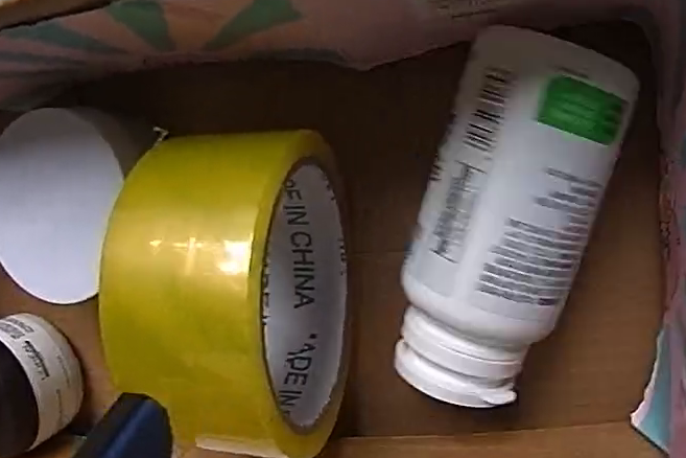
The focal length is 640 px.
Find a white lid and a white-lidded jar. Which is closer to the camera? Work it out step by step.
White lid: pixel (57, 168), depth ≈ 19.3 cm
White-lidded jar: pixel (539, 126), depth ≈ 16.4 cm
Depths: 16.4 < 19.3
Closer to the camera: white-lidded jar
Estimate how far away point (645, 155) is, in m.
0.20
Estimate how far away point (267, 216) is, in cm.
14.8
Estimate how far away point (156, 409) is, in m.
0.11
